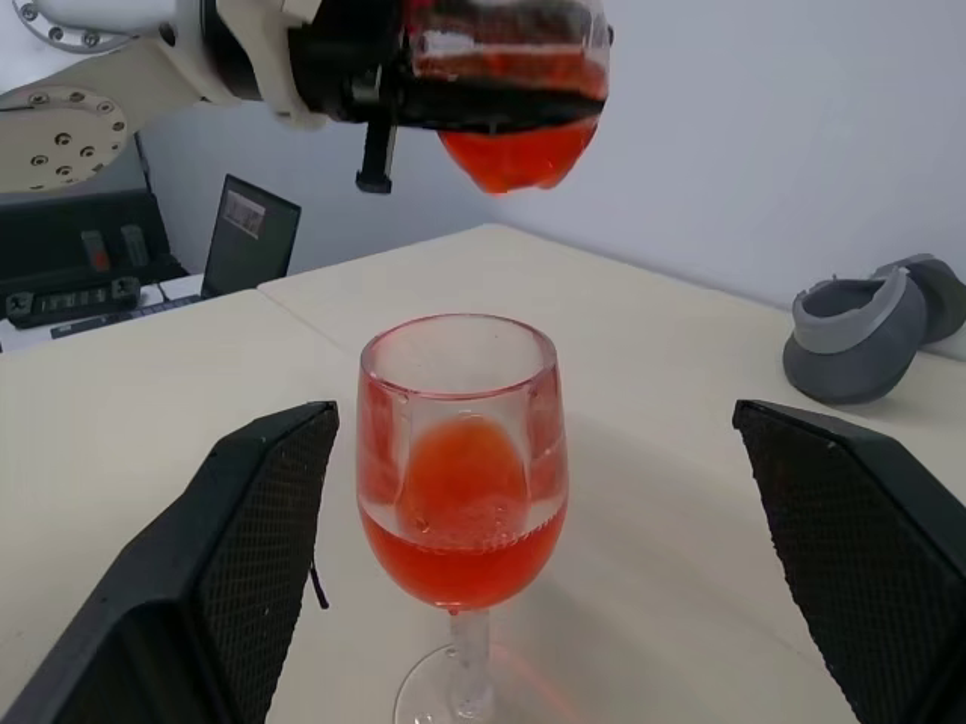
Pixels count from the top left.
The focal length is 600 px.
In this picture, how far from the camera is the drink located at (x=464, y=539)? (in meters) 0.172 m
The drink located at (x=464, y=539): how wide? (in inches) 2.1 in
